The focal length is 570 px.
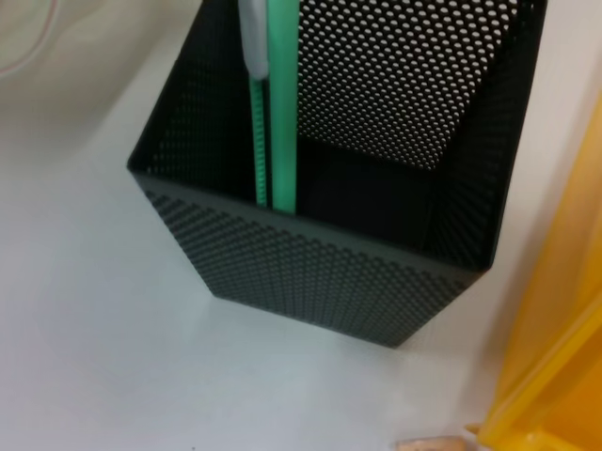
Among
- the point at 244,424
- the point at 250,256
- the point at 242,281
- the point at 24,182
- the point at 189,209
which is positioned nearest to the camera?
the point at 189,209

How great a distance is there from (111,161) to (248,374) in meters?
0.101

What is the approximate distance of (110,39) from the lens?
0.246 meters

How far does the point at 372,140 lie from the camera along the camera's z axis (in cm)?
21.1

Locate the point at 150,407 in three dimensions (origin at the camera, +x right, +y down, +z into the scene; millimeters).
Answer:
(-54, 62, 198)

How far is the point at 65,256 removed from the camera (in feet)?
0.707

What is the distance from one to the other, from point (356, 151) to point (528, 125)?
0.073m

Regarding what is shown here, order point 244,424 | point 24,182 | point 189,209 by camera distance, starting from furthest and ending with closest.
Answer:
point 24,182, point 244,424, point 189,209

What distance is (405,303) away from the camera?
0.140 metres

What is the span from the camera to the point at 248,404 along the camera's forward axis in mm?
199

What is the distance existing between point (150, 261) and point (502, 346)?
13.3cm

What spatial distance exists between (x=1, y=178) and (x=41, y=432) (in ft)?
0.324

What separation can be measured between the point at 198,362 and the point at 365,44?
0.121 meters

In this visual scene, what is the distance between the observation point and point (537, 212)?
0.223 meters

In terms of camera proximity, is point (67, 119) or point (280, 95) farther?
point (67, 119)

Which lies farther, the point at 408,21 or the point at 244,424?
the point at 244,424

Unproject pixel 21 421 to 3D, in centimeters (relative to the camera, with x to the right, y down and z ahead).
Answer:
(-9.8, 6.7, 19.7)

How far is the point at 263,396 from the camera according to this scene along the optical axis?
0.200 m

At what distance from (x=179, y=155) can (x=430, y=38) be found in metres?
0.075

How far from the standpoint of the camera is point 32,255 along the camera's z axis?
21.6 centimetres

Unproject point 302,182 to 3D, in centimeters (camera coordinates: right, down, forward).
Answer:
(-0.2, -1.7, 22.1)

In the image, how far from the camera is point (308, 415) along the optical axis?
19.8 cm
